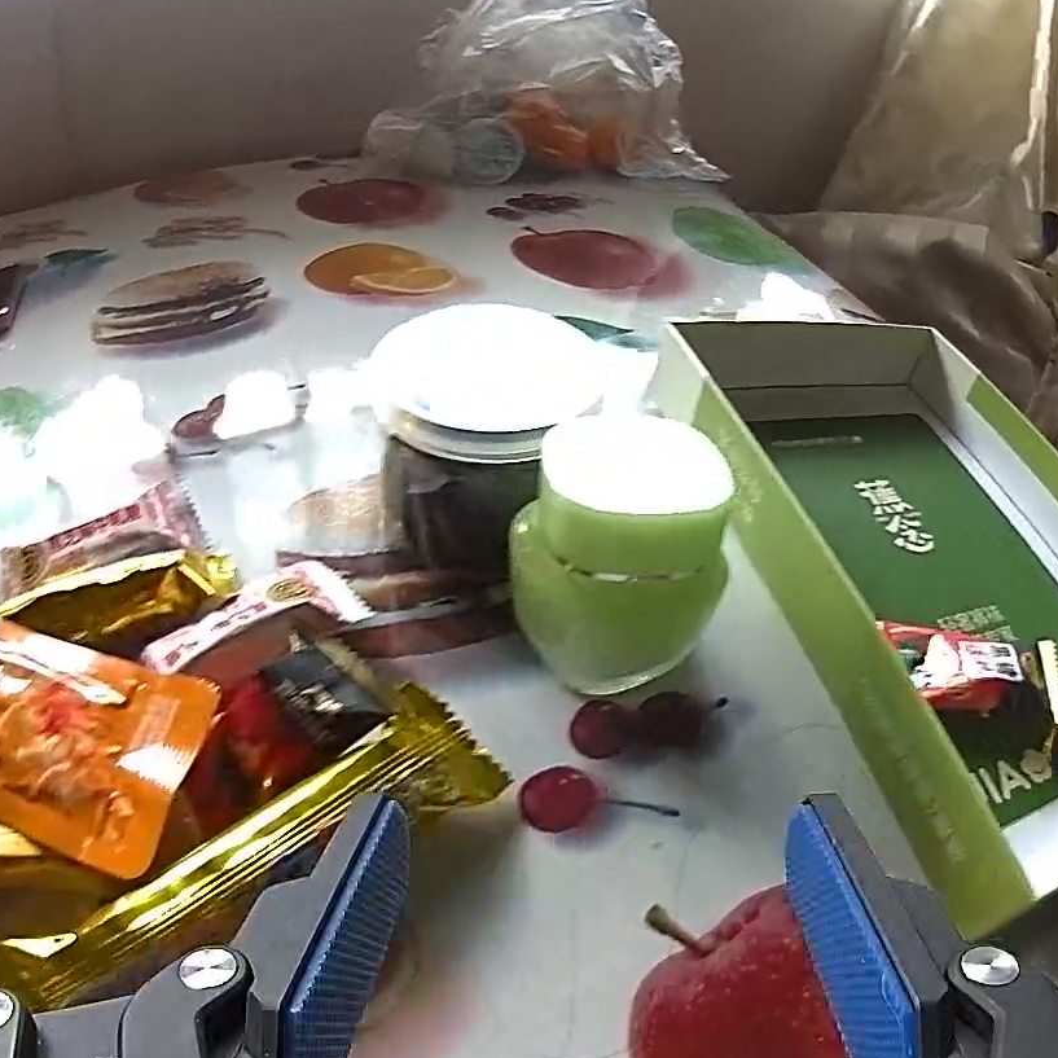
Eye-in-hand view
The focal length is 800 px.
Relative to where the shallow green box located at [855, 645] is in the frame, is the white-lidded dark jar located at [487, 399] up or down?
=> up
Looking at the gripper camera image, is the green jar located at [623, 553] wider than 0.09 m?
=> No
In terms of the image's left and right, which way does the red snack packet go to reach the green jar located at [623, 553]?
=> left
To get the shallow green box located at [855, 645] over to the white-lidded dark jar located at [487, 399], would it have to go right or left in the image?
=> left
